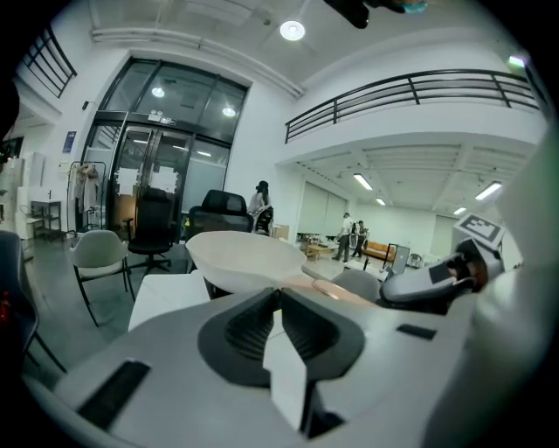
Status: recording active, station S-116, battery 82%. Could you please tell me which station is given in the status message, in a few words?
Station S-116

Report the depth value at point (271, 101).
275 centimetres

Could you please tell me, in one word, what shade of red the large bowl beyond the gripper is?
White

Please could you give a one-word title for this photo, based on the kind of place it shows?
Workspace

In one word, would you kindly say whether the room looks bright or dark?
Bright

